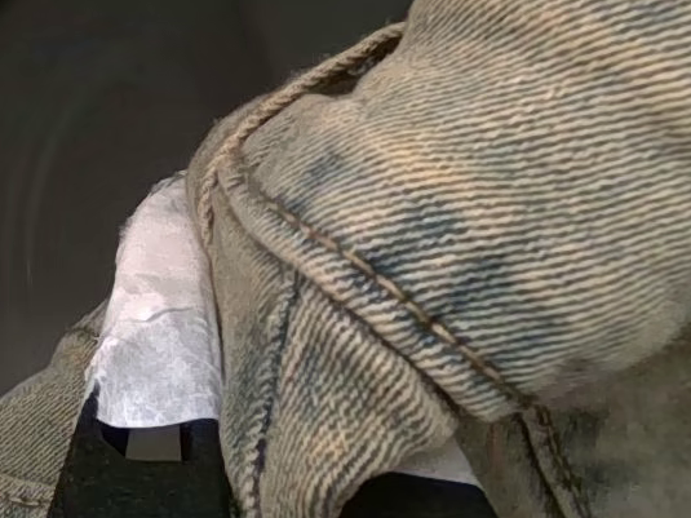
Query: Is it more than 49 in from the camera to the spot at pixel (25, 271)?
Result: no
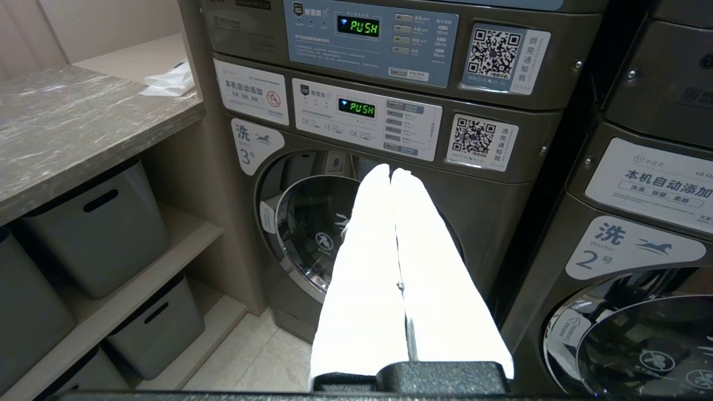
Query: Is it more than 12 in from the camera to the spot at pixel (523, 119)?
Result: yes
